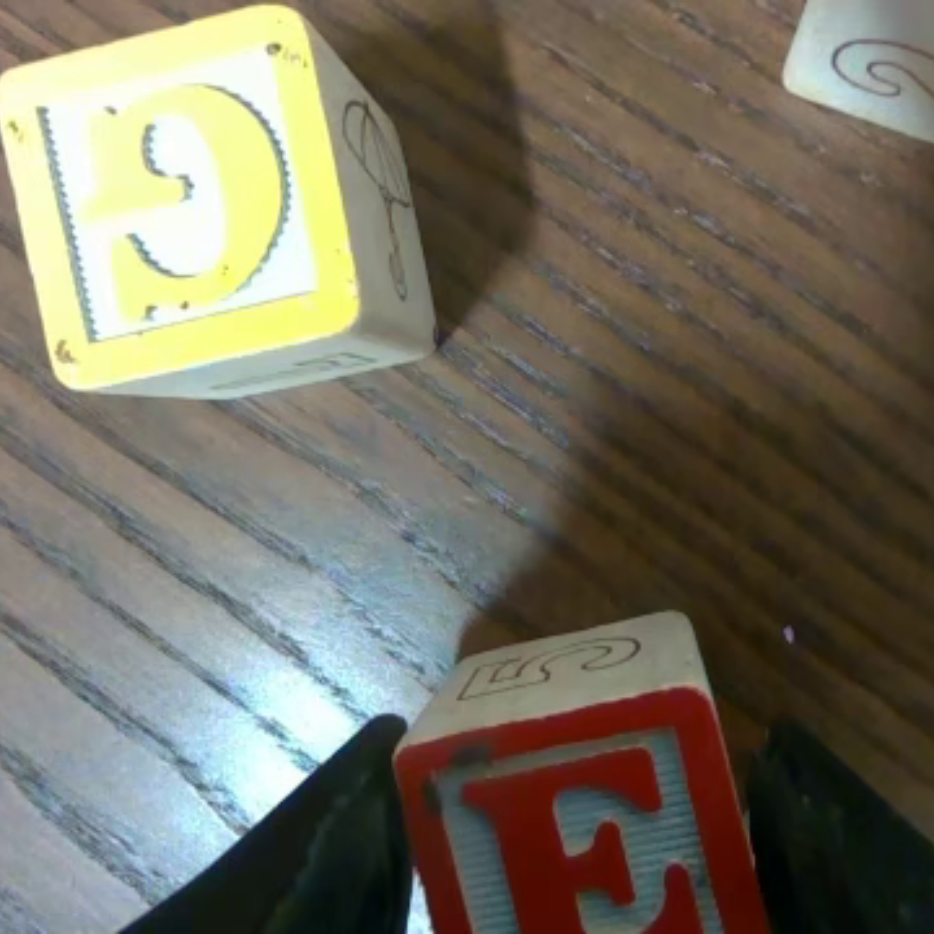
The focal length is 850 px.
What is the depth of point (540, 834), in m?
0.075
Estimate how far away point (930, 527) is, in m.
0.101
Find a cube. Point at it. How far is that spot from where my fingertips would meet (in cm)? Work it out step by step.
Where the fingertips would meet: at (566, 766), depth ≈ 9.5 cm
Cube: at (577, 831), depth ≈ 7.5 cm
Forward = object depth − fingertip depth = 7.5 − 9.5 = -2.0 cm
Right of the fingertips ≈ 0.1 cm
Down from the fingertips ≈ -0.1 cm
Straight-line distance = √(forward² + right² + down²) = √((-2.0)² + 0.1² + (-0.1)²) = 2.0 cm
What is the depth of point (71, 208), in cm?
7.6
